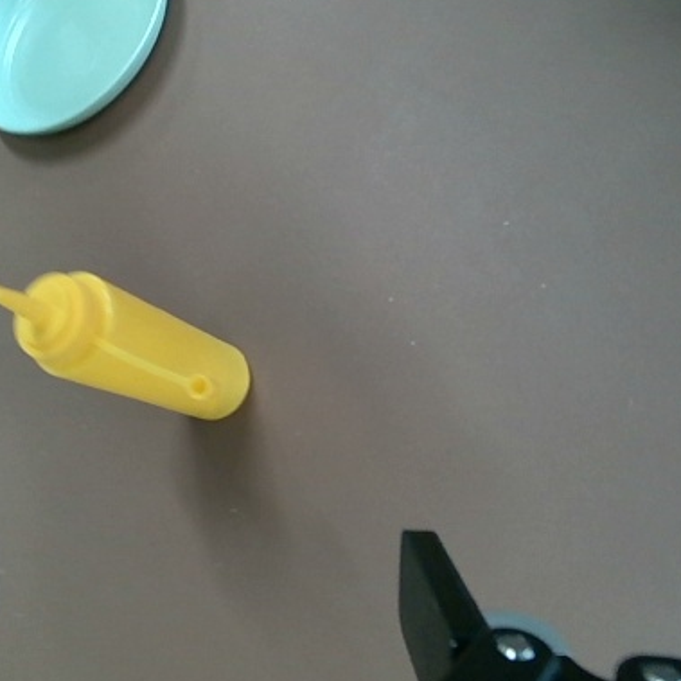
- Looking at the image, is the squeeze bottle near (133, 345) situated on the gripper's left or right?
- Left.
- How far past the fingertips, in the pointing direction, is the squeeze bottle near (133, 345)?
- 15.2 cm.
